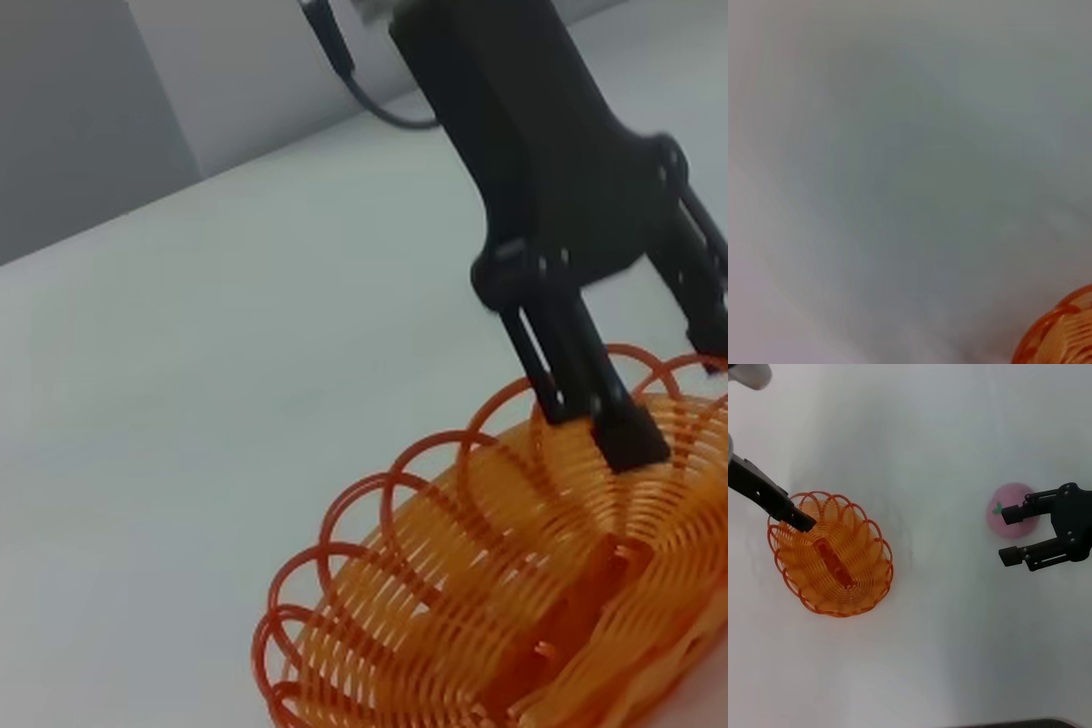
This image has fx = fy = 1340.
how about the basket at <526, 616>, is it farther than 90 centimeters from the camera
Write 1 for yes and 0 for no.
0
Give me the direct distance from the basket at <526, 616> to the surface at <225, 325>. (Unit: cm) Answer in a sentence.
Measured point to point, the basket at <526, 616> and the surface at <225, 325> are 29.9 centimeters apart.
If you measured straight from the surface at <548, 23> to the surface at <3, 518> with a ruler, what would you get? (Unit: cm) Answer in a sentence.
distance from the surface at <548, 23> to the surface at <3, 518> is roughly 33.6 centimeters
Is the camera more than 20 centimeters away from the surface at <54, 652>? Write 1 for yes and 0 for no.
1
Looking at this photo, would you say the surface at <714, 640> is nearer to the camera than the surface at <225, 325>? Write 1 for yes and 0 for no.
1
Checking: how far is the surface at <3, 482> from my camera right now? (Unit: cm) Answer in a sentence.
From the lens, the surface at <3, 482> is about 60.2 centimeters away.
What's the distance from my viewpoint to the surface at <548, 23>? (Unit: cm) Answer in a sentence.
Judging by eye, the surface at <548, 23> is 35.2 centimeters from the camera.
